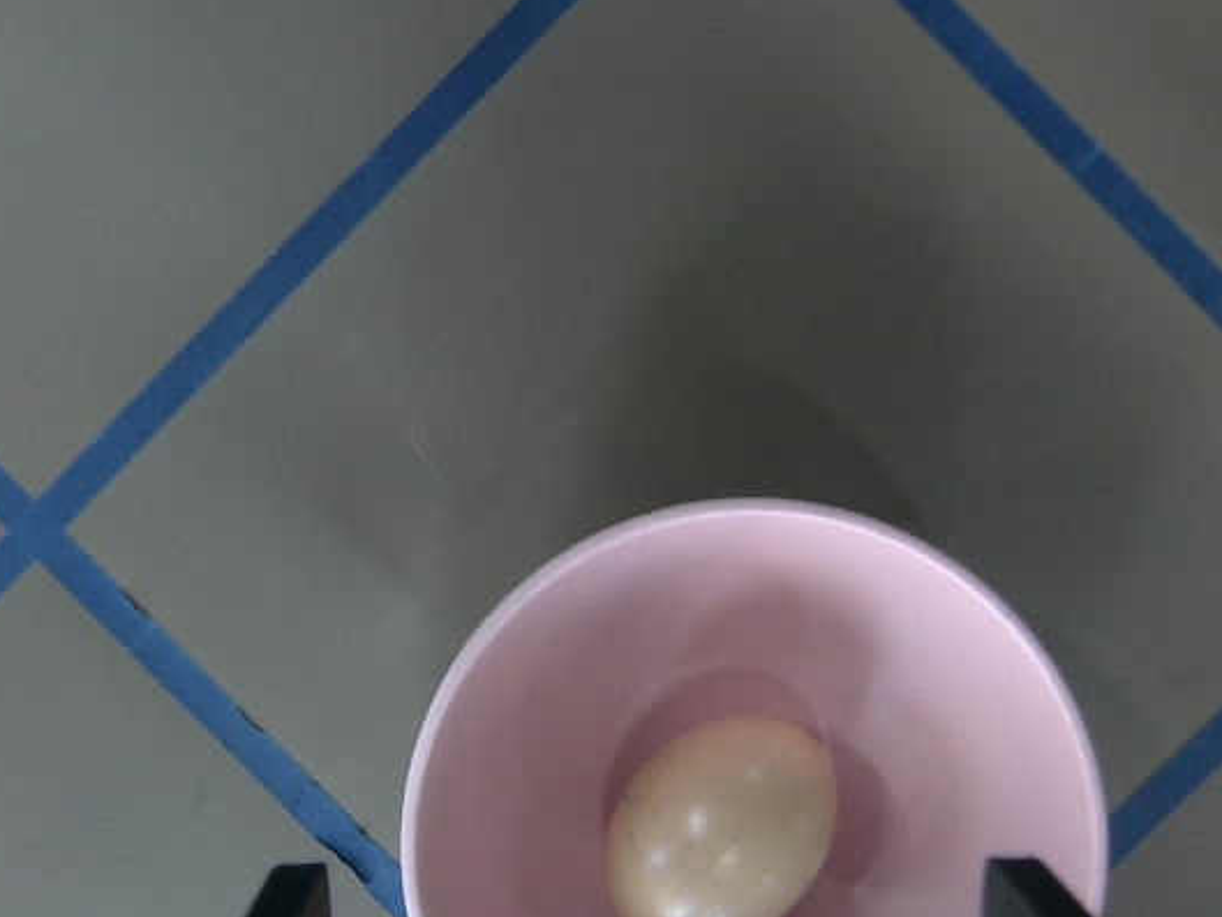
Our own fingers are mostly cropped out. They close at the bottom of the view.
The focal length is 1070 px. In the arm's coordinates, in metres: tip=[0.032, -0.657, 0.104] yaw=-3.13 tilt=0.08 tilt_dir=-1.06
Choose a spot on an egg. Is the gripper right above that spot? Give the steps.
Egg: pixel (721, 828)
Spot straight below the gripper: (633, 730)
Error right in the image ≈ 0.018 m
Error up in the image ≈ -0.014 m
Image right, in the arm's axes = (cos(yaw), sin(yaw)) = (cos(-3.13), sin(-3.13)) = (-1.000, -0.012)
Image up, in the arm's axes = (-sin(yaw), cos(yaw)) = (0.012, -1.000)
Move = error right × image right + error up × image up = 0.018 × (-1.000, -0.012) + (-0.014) × (0.012, -1.000) = (-0.018, 0.014) m
New position = tip + move = (0.032, -0.657) + (-0.018, 0.014) = (0.014, -0.643) m
Distance to move = √((-0.018)² + 0.014²) = 0.023 m
Lined up (within 0.02 m)? 0.023 ≥ 0.02, so no
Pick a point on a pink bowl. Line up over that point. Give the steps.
Pink bowl: pixel (814, 615)
Spot straight below the gripper: (633, 730)
Error right in the image ≈ 0.039 m
Error up in the image ≈ 0.029 m
Image right, in the arm's axes = (cos(yaw), sin(yaw)) = (cos(-3.13), sin(-3.13)) = (-1.000, -0.012)
Image up, in the arm's axes = (-sin(yaw), cos(yaw)) = (0.012, -1.000)
Move = error right × image right + error up × image up = 0.039 × (-1.000, -0.012) + 0.029 × (0.012, -1.000) = (-0.039, -0.029) m
New position = tip + move = (0.032, -0.657) + (-0.039, -0.029) = (-0.007, -0.686) m
Distance to move = √((-0.039)² + (-0.029)²) = 0.049 m
Already lined up (within 0.02 m)? 0.049 ≥ 0.02, so no
